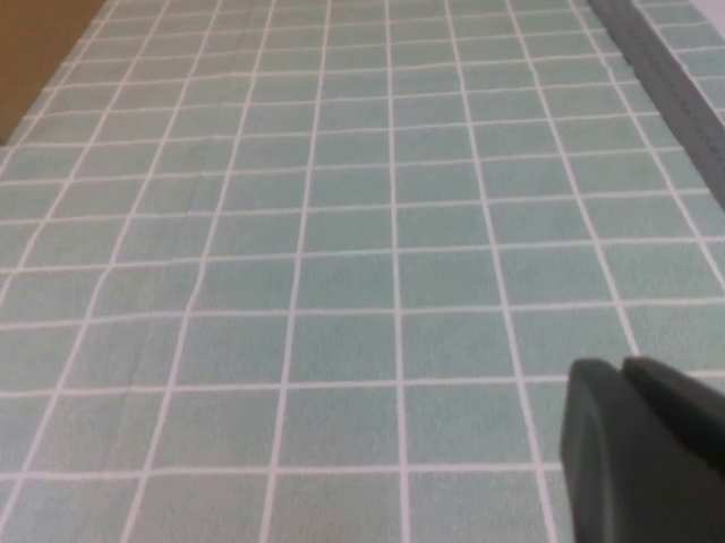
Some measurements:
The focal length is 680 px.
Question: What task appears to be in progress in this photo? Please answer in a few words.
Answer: No clear task; nothing is being handled

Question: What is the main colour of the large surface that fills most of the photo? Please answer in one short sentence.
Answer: The surface is mainly a muted grey-green.

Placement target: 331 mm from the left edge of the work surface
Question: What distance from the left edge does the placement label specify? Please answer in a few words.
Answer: 331 mm

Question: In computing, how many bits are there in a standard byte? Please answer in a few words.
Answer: Eight bits

Question: How much further from the lens than pixel (x=228, y=380) is pixel (x=199, y=86) in mm? Tell me briefly.
Answer: 205 mm.

Question: How far from the camera would you say pixel (x=675, y=511) is in mm? Tell me briefly.
Answer: Somewhere near 50 mm.

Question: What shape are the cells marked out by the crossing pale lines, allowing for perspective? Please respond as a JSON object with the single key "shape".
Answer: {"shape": "rectangular"}

